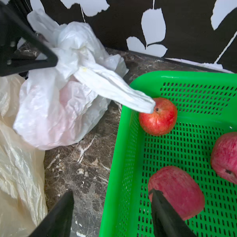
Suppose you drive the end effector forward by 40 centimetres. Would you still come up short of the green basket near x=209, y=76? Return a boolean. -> false
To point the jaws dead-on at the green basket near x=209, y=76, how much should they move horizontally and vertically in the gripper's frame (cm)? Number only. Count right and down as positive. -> (17.1, -4.9)
